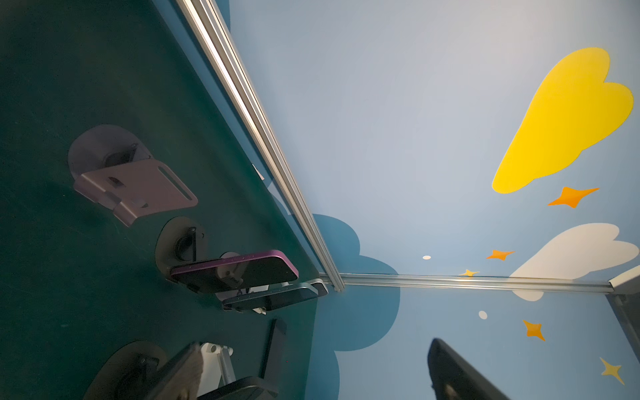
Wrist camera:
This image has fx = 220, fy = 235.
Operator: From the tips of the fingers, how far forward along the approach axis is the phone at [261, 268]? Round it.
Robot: 0.15 meters.
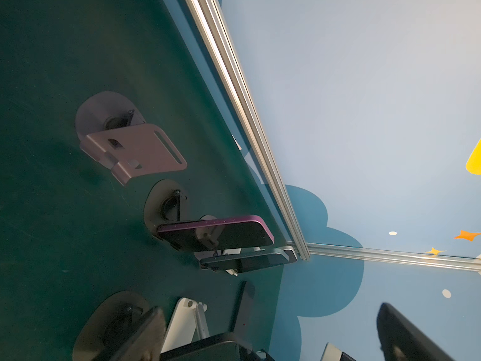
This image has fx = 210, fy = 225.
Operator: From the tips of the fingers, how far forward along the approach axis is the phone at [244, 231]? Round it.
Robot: 0.15 meters.
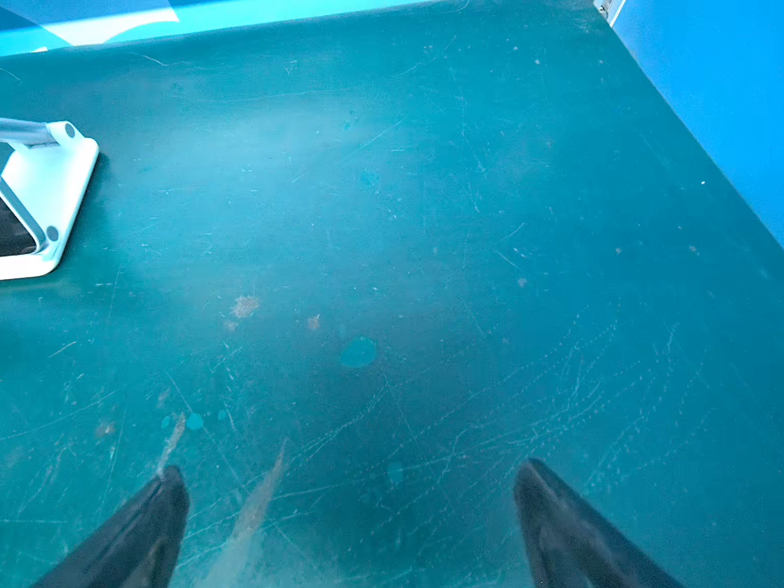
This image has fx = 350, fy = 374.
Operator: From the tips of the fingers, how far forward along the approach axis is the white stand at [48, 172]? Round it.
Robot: 0.19 meters.
